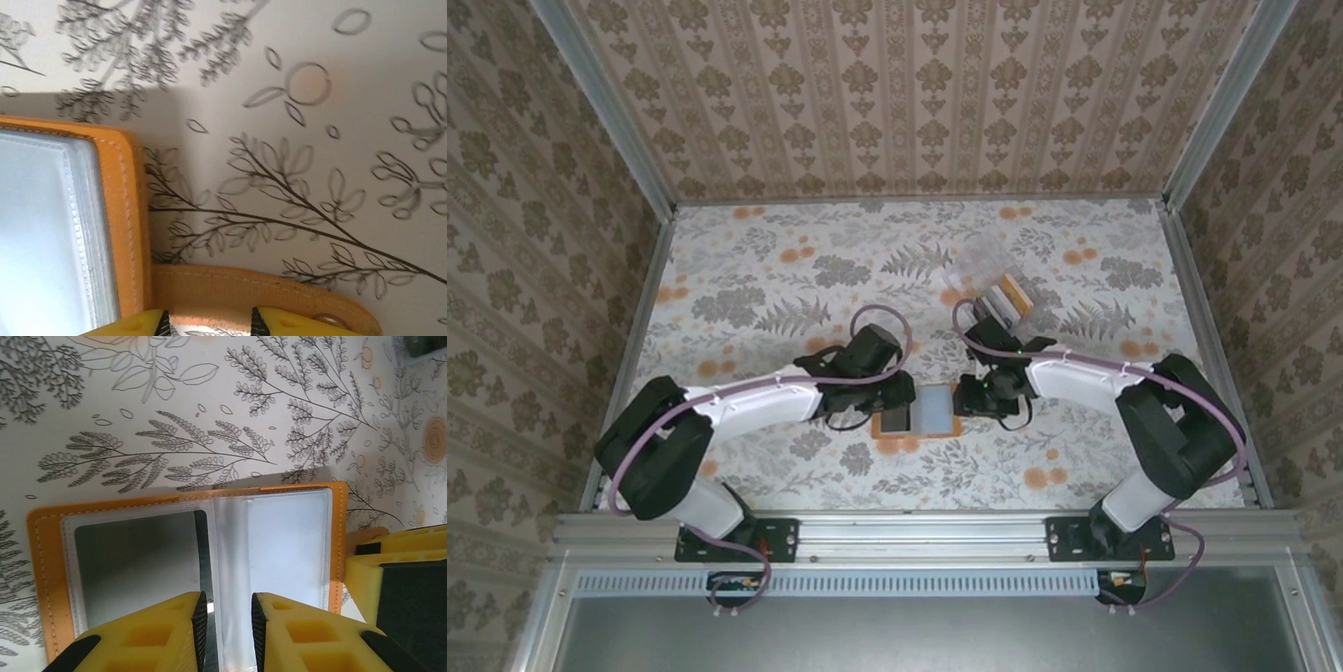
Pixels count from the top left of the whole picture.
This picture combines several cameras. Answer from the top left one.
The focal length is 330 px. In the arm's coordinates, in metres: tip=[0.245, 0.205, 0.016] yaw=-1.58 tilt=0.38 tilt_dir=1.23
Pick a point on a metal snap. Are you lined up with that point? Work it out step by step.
Metal snap: pixel (322, 318)
Spot straight below the gripper: (213, 318)
Offset right in the picture ≈ 0.030 m
Offset up in the picture ≈ 0.007 m
Picture right, in the arm's axes = (cos(yaw), sin(yaw)) = (cos(-1.58), sin(-1.58)) = (-0.009, -1.000)
Picture up, in the arm's axes = (-sin(yaw), cos(yaw)) = (1.000, -0.009)
Move = offset right × picture right + offset up × picture up = 0.030 × (-0.009, -1.000) + 0.007 × (1.000, -0.009) = (0.007, -0.030) m
Goal = tip + move = (0.245, 0.205) + (0.007, -0.030) = (0.252, 0.175) m
Length of the move = √(0.007² + (-0.030)²) = 0.031 m
Lined up (within 0.02 m)? 0.031 ≥ 0.02, so no
